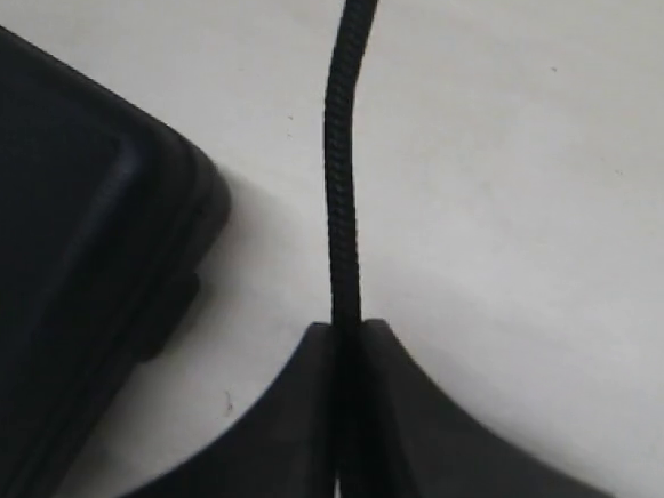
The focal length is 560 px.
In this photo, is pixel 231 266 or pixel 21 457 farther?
pixel 231 266

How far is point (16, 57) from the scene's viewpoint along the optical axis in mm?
135

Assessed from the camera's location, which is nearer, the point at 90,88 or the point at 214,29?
the point at 90,88

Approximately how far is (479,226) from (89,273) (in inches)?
4.41

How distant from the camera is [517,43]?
0.599 ft

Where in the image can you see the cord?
(340,186)

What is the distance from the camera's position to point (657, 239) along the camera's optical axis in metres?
0.168

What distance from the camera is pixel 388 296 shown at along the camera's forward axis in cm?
17.7

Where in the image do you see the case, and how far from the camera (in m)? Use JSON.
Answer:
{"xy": [55, 233], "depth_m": 0.126}

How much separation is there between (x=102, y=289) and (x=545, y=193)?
0.424ft

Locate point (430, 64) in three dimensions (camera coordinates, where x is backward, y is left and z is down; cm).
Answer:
(-18.6, -3.3, -6.1)

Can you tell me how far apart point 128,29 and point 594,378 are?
7.64 inches

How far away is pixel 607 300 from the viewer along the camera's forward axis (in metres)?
0.167

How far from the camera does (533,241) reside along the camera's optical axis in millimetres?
173

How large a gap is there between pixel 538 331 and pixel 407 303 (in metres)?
0.039

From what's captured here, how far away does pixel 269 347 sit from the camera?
0.180 metres

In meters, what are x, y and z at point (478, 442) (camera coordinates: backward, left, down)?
(-0.071, -0.018, 0.024)

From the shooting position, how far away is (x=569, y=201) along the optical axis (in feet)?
0.567

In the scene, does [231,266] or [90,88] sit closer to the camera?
[90,88]
